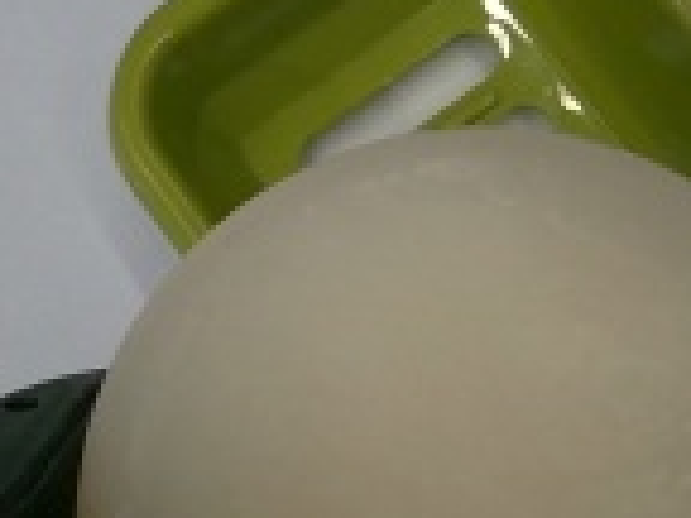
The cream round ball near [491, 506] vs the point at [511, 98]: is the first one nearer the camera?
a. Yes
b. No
a.
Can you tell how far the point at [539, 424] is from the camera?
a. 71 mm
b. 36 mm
a.
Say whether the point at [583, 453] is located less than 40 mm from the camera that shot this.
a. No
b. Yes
a.
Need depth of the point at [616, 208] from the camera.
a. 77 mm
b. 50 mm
a.
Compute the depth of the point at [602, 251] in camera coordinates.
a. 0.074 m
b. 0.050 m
a.
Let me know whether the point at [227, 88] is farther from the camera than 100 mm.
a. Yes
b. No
a.
